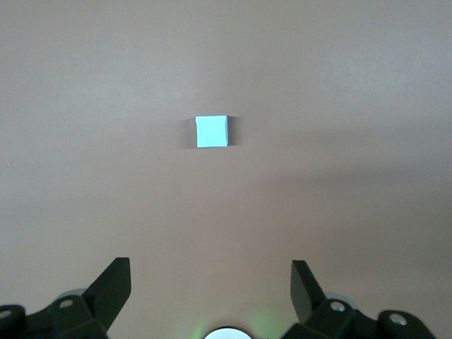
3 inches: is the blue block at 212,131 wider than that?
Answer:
No.
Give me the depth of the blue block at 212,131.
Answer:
Around 52.7 centimetres.
